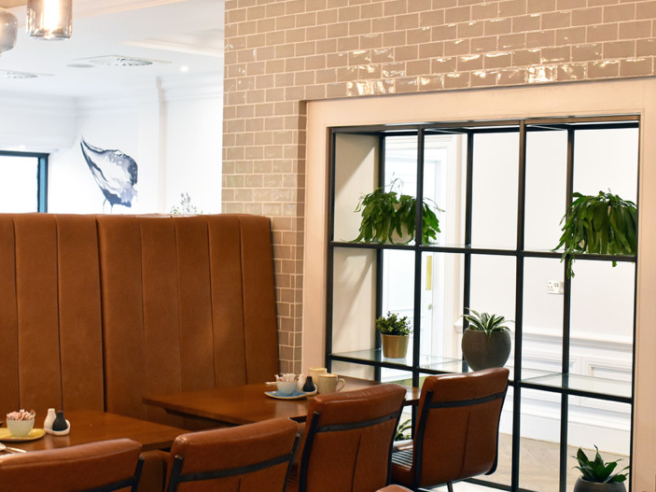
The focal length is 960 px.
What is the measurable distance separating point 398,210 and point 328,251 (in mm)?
451

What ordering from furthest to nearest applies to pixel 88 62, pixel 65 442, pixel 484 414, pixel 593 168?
pixel 88 62, pixel 593 168, pixel 484 414, pixel 65 442

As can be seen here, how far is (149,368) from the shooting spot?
4.83 m

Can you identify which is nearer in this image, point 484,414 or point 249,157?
point 484,414

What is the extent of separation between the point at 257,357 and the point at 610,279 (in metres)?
2.61

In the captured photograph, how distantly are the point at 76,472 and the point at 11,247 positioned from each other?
1.91m

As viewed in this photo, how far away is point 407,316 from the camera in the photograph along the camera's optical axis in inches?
216

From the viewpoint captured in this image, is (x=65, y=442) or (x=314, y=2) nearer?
(x=65, y=442)

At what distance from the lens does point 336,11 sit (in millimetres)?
5133

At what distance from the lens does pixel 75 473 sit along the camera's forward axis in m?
2.64

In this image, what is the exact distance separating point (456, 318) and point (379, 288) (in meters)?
0.51

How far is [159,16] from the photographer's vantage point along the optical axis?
6.12 m

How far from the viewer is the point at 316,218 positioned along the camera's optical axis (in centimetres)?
537

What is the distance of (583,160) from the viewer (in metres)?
6.31

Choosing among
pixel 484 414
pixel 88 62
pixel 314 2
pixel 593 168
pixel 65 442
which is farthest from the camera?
pixel 88 62

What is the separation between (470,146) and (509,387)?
1.26 m

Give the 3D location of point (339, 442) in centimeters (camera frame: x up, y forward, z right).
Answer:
(-75, 368, 4)

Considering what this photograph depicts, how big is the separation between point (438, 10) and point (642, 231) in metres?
1.46

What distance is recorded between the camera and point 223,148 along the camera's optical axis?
5.70 metres

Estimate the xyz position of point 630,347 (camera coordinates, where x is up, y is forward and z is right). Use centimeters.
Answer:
(-63, 609, 188)

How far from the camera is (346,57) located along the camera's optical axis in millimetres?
5105

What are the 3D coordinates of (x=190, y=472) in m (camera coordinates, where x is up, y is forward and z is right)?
(-0.68, 2.88, -0.41)
